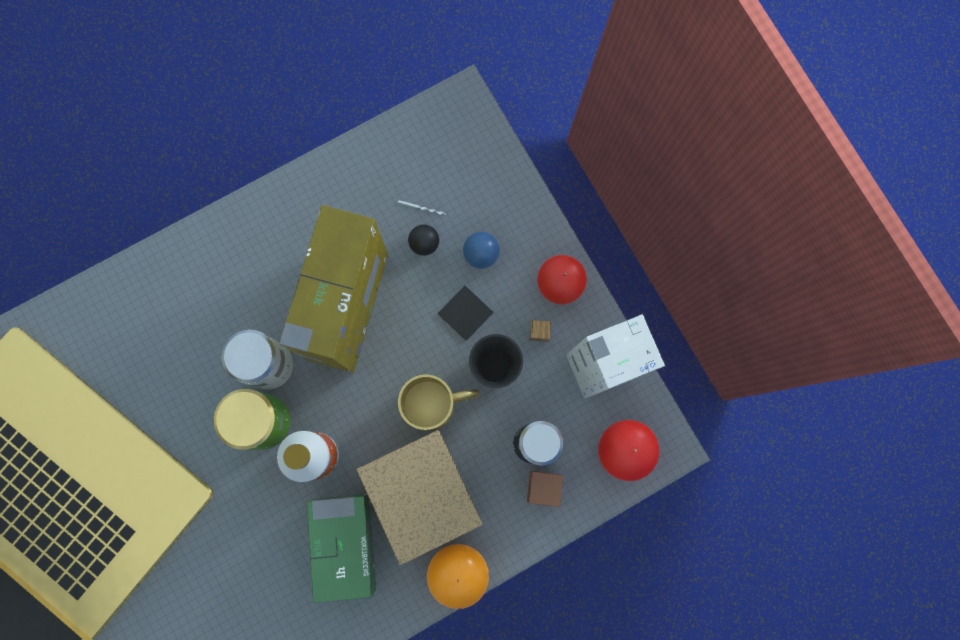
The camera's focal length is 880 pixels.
Does the gap between the lens and the point at (416, 250) exceed 0.6 meters? Yes or no? Answer: yes
What distance separates the box at (419, 497) from the camera in metres? A rough figure will do. Tell me briefly. Answer: 1.09 meters, roughly.
depth of the can at (538, 443)
[metres] A rough figure will do. Tell me briefly. Answer: 1.06 meters, roughly.
Depth ordering question: the point at (409, 552) in front of the point at (423, 637) relative to the camera? Yes or no? Answer: yes
Is it the point at (611, 78) or the cup at (496, 361) that's farther from the camera? Answer in a sentence. Answer: It's the point at (611, 78).
distance camera the point at (339, 507)
[metres] A rough figure will do. Answer in a sentence. Answer: It's roughly 1.11 meters from the lens.
What's the z-distance of the point at (301, 240) from the camera in metres? A rough figure will do. Answer in a sentence. Answer: The point at (301, 240) sits about 1.22 meters away.
